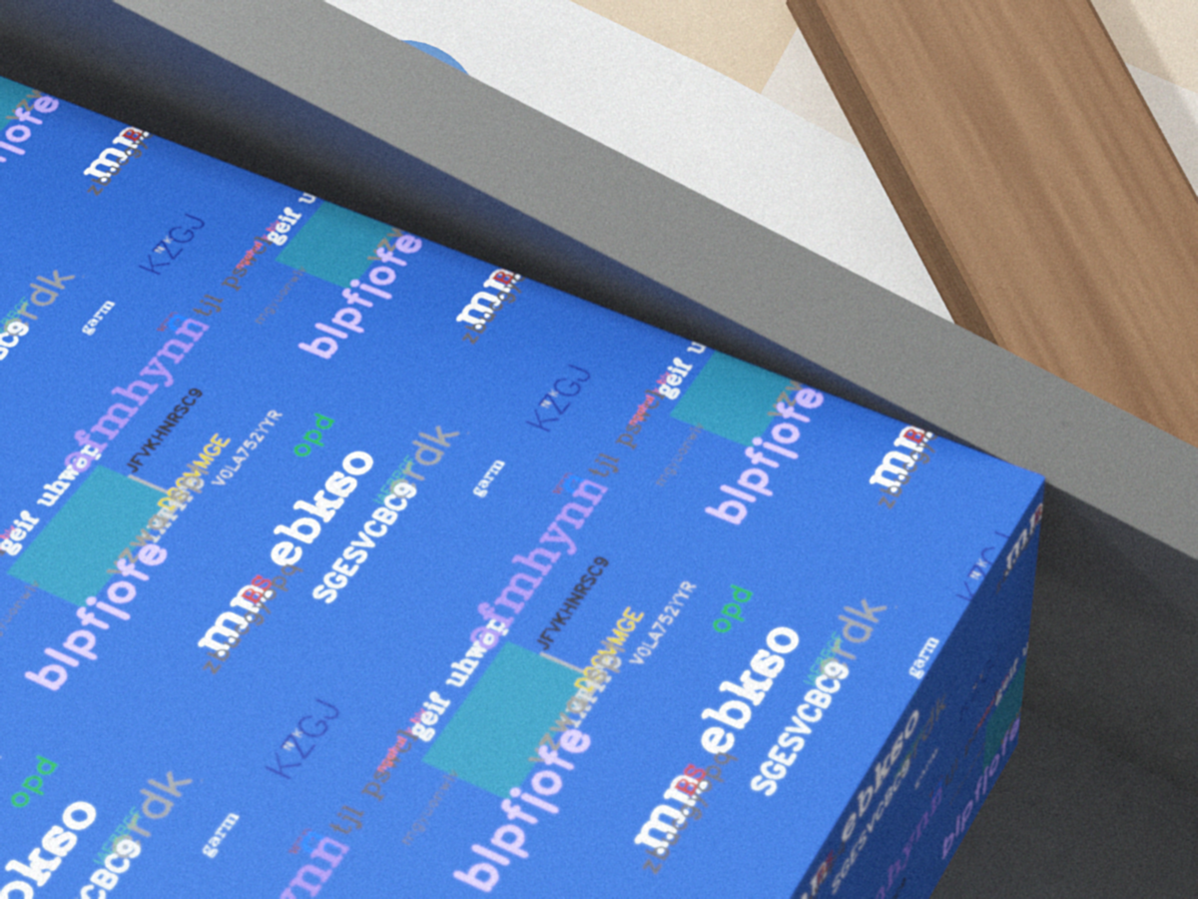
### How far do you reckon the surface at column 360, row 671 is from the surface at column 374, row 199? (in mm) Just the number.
78

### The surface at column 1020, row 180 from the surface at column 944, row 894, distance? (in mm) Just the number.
117

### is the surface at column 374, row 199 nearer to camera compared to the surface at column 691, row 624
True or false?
False.

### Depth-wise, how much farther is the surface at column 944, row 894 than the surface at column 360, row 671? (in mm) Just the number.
173

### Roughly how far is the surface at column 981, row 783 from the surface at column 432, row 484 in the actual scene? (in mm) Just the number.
79

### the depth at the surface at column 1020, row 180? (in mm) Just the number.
507

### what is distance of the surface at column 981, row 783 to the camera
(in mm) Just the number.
377

